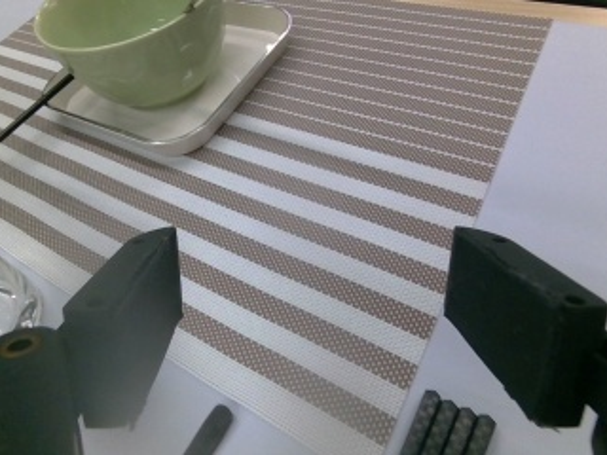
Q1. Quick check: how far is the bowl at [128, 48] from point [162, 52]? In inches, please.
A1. 0.7in or so.

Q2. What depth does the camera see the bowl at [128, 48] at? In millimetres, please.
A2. Depth: 215mm.

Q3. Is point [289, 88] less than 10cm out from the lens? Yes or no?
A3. no

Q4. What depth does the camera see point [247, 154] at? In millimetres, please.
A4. About 250mm from the camera.

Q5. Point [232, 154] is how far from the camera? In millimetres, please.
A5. I'd estimate 251mm.

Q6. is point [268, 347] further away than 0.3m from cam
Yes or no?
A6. no

